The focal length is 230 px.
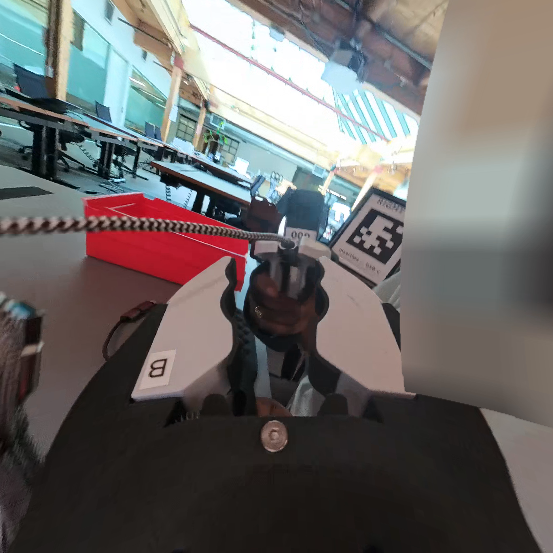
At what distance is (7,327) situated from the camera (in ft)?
0.170

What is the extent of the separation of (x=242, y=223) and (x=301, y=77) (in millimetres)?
4367

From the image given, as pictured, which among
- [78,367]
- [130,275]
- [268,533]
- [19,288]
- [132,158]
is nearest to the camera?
[268,533]

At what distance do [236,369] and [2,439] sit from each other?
66 mm

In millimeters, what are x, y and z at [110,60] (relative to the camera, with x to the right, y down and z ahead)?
(-3532, -4590, 4927)

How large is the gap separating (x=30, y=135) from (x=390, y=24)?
5.960 m

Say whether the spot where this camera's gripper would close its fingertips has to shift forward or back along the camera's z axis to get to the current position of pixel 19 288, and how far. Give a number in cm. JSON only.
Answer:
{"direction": "forward", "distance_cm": 14.3}

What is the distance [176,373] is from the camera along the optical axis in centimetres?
6.9

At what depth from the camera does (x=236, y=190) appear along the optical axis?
2252 mm

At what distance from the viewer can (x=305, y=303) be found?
0.232 metres

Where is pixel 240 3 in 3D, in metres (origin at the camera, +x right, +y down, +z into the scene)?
(-0.500, -3.756, 3.187)

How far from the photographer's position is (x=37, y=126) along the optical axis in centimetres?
232.9

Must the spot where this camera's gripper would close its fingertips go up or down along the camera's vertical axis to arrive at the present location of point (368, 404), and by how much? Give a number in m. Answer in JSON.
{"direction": "down", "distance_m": 0.036}

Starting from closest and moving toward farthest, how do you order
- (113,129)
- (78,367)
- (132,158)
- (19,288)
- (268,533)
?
1. (268,533)
2. (78,367)
3. (19,288)
4. (113,129)
5. (132,158)

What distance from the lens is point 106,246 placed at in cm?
41.4

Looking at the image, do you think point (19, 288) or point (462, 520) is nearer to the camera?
point (462, 520)

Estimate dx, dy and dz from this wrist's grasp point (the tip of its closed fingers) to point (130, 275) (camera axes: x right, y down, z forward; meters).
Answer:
(-0.262, 0.003, 0.263)

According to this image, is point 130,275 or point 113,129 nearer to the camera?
point 130,275

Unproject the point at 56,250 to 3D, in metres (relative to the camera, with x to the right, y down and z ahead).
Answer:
(-0.380, -0.045, 0.400)

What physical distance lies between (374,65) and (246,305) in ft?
15.437

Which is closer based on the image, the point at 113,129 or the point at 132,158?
the point at 113,129

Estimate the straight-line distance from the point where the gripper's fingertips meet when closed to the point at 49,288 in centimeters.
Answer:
34.9

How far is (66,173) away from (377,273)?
13.612ft

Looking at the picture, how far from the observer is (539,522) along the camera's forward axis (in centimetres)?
15.5

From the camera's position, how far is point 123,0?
4.668 metres

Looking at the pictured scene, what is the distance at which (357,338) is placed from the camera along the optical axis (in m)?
0.081
